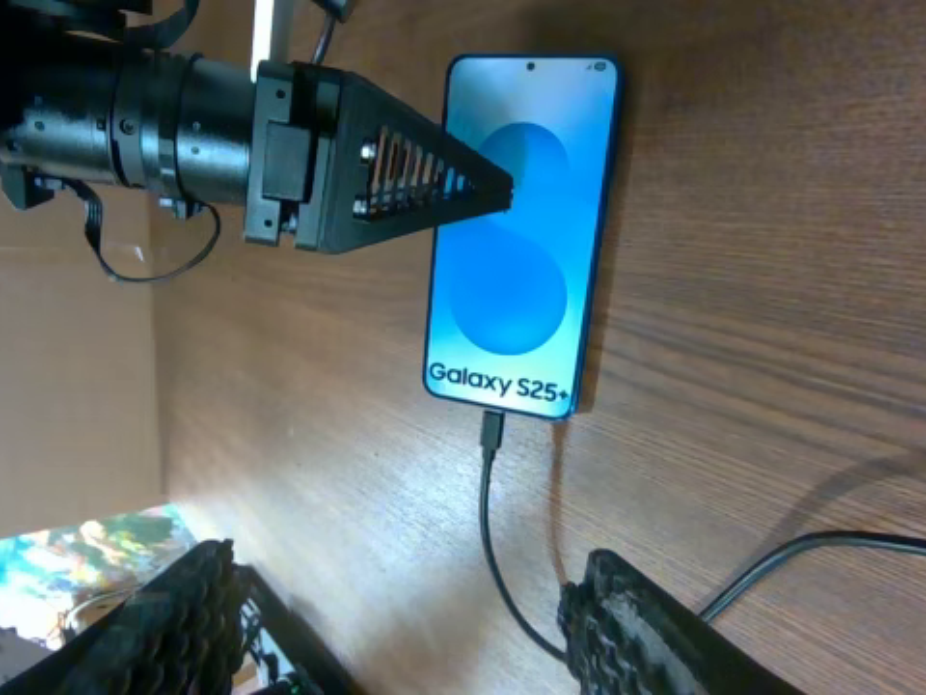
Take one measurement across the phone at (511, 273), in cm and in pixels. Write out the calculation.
Physical span ≈ 15.9 cm
Endpoints: (495, 405), (538, 56)
Apparent span = √((538 - 495)² + (405 - 56)²) = 352 px
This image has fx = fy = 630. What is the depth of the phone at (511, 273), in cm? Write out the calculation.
Depth = focal length × physical span / apparent span = 630 × 15.9 / 352 = 28.5 cm
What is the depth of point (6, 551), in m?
2.419
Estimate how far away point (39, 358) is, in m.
0.848
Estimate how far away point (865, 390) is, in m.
0.198
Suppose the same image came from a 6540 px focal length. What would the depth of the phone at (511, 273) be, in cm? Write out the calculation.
Depth = focal length × physical span / apparent span = 6540 × 15.9 / 352 = 295.4 cm
